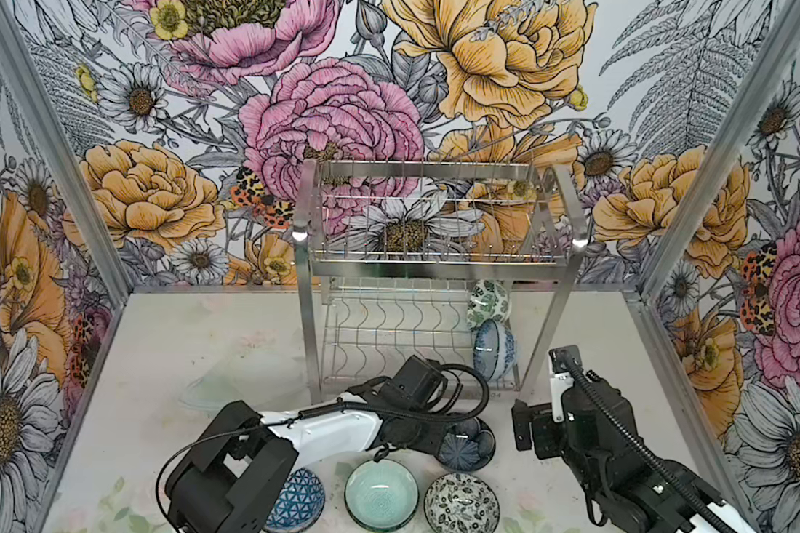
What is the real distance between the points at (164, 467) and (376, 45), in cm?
71.9
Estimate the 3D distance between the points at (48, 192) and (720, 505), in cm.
109.1
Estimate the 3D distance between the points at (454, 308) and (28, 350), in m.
0.786
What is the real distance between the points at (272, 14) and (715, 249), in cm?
89.8
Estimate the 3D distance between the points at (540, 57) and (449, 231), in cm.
35.9
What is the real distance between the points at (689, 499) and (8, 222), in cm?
99.3
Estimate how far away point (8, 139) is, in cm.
87.1
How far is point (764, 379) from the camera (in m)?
0.933
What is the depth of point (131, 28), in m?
0.848
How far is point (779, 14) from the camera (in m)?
0.847
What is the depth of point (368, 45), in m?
0.877
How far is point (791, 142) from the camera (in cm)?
87.1
